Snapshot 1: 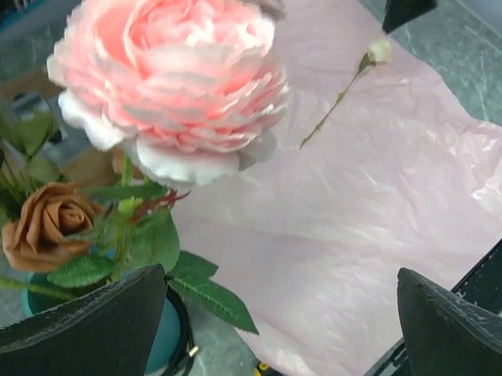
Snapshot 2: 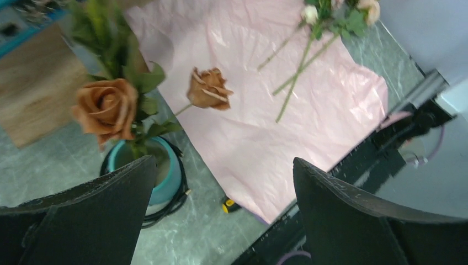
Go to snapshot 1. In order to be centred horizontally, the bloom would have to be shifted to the right.
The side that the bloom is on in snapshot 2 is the right.
